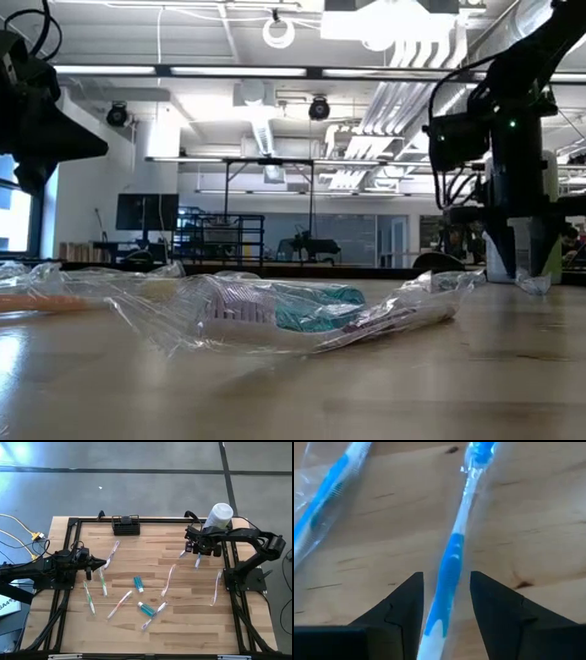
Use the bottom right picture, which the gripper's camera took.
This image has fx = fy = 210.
Question: Are my fingertips within 60 millimetres of the wrapped blue-and-white toothbrush seen at [459, 537]?
A. Yes B. No
Answer: A

